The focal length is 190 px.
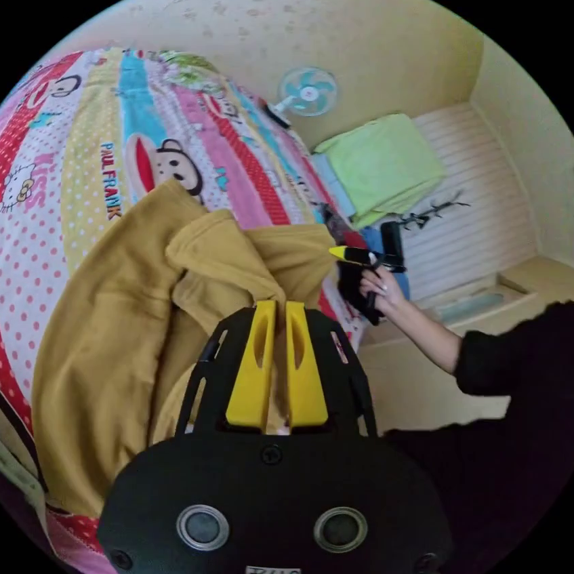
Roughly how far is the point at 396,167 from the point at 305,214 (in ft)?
5.27

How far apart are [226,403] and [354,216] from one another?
2016 mm

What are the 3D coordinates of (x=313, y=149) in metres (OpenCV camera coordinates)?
(0.283, -1.442, 1.714)

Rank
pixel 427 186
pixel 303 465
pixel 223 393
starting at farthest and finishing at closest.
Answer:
1. pixel 427 186
2. pixel 223 393
3. pixel 303 465

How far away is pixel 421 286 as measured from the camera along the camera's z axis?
204.9 cm

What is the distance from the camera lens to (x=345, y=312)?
0.64 metres

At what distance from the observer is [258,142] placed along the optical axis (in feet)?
1.94

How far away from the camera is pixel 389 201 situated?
1.64m

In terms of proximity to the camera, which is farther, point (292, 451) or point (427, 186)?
point (427, 186)

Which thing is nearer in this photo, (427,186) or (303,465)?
(303,465)

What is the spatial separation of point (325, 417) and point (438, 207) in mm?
2400

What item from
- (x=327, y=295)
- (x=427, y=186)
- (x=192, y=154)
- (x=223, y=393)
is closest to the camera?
(x=223, y=393)

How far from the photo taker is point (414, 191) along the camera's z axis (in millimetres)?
1538

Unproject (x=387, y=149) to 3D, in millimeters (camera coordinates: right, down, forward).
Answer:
(996, -1379, 1474)

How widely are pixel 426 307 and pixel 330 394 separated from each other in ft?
8.60

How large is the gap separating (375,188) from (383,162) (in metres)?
0.30

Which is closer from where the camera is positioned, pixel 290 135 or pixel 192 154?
pixel 192 154

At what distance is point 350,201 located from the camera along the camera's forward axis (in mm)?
1744

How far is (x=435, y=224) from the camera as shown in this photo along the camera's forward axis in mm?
1767

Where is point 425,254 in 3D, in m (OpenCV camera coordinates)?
(1.650, -0.421, 1.926)

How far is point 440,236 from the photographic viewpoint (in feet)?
5.84

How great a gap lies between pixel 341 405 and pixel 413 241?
2.46m

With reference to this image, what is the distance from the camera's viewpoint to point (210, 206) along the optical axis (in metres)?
0.33
